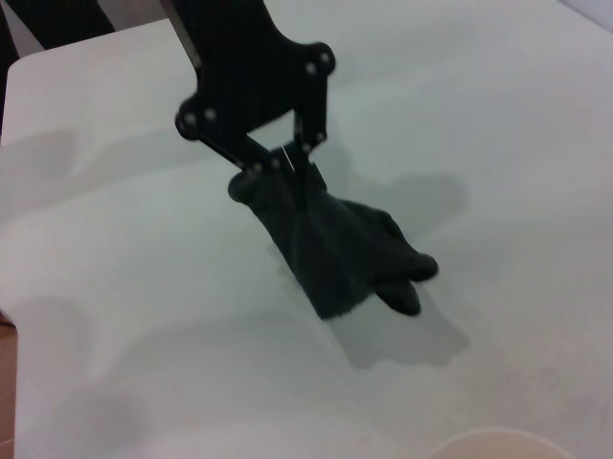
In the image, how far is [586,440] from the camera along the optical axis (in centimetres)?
29.9

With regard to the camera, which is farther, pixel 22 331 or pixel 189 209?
pixel 189 209

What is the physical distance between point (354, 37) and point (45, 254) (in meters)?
0.36

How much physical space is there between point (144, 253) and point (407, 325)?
0.646ft

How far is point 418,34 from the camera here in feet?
1.94

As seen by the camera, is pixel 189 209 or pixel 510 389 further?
pixel 189 209

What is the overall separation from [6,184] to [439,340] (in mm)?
384

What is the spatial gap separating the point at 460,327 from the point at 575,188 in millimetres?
148

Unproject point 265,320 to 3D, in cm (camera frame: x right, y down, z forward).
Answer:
(-3.0, 5.7, 36.9)

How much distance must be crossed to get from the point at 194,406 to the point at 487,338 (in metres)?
0.17

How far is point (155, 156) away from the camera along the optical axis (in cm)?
50.1

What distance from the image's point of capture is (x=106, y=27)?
1315mm

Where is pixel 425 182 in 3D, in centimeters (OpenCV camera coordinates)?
(8.5, -3.7, 44.0)

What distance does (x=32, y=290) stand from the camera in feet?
1.35

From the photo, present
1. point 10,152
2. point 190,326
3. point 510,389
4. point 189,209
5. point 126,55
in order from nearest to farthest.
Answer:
point 510,389 < point 190,326 < point 189,209 < point 10,152 < point 126,55

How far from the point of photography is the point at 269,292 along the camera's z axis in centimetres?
38.5

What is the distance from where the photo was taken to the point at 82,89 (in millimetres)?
592

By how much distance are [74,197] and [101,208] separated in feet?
0.10

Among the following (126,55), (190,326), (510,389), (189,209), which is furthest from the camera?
(126,55)

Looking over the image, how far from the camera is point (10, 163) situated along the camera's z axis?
51.9 cm

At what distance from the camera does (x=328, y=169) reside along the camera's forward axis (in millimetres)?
462

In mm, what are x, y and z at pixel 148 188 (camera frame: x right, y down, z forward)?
(-133, -34, 472)
